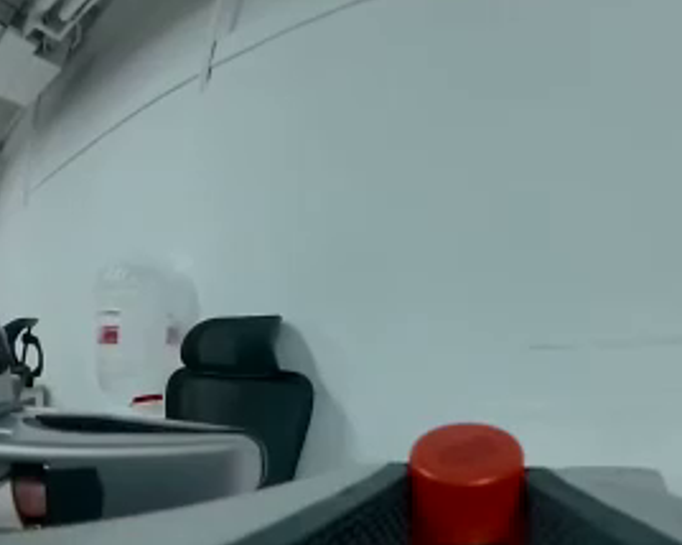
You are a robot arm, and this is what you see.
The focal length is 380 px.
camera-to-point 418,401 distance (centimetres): 85
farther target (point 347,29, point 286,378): point 347,29
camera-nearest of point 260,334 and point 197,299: point 260,334
